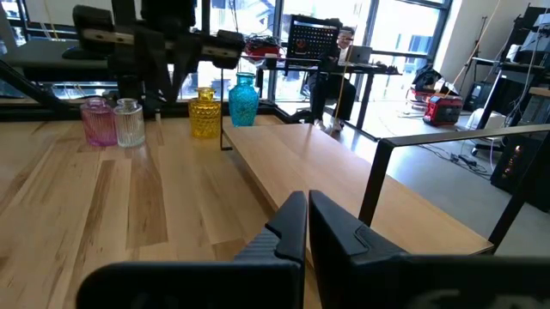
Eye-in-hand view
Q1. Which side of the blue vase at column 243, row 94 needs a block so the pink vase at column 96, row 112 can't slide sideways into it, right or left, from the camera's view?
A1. left

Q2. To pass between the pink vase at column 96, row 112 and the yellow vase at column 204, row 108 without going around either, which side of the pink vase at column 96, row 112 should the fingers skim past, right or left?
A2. right

